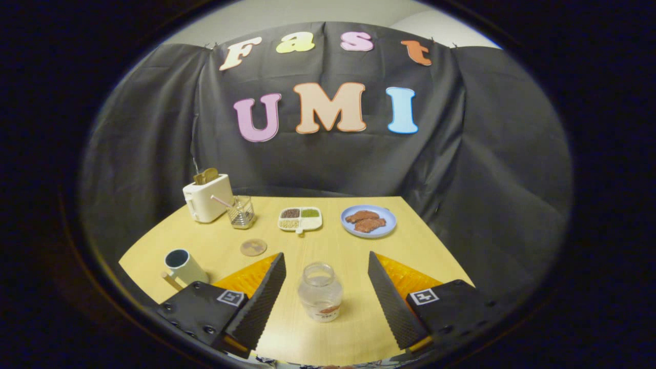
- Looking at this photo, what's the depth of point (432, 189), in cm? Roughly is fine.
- Approx. 77 cm
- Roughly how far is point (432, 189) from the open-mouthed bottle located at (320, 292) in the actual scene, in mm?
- Approx. 821 mm
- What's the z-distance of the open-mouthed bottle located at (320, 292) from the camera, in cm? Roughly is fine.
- Approx. 17 cm
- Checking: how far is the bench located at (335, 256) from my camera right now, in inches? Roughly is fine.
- Approx. 16 in
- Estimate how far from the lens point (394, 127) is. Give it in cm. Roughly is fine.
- Approx. 71 cm
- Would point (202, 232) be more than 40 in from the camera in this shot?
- No
